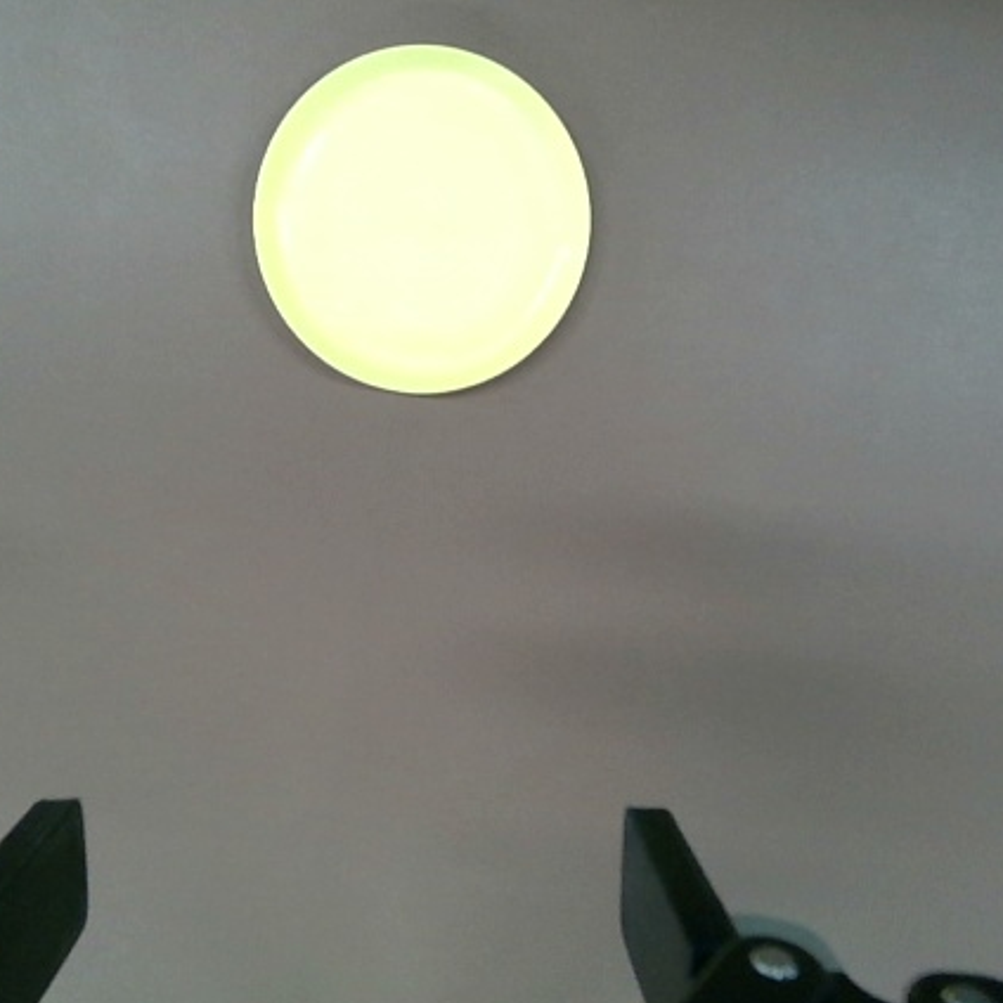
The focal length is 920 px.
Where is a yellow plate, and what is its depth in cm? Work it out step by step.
Location: (422, 188)
Edge pixels: (301, 98), (542, 339)
Size in pixels = √((542 − 301)² + (339 − 98)²) = 341 px
True size ≈ 18.6 cm
Depth = focal length × true size / size in pixels = 920 × 18.6 / 341 = 50.2 cm
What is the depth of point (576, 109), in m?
0.510
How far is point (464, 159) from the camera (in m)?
0.505
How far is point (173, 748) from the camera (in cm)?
58.8
